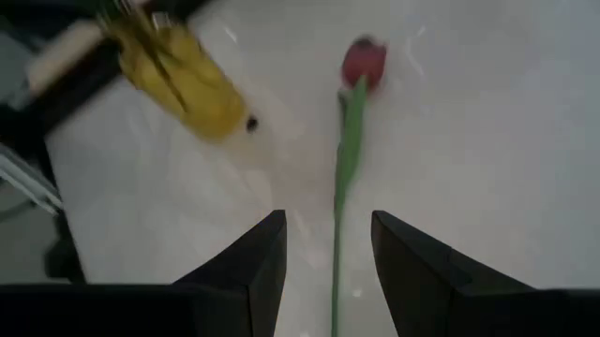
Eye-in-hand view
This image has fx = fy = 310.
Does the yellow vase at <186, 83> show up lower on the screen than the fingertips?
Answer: No.
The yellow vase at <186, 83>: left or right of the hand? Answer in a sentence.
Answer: For alignment with the yellow vase at <186, 83>, the direction of travel is left.
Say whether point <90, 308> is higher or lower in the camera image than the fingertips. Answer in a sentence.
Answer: In the camera image, point <90, 308> appears lower than the fingertips.
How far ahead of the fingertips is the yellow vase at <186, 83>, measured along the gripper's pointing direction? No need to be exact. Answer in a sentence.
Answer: The remaining forward travel before the fingers are even with the yellow vase at <186, 83> is 6 inches.
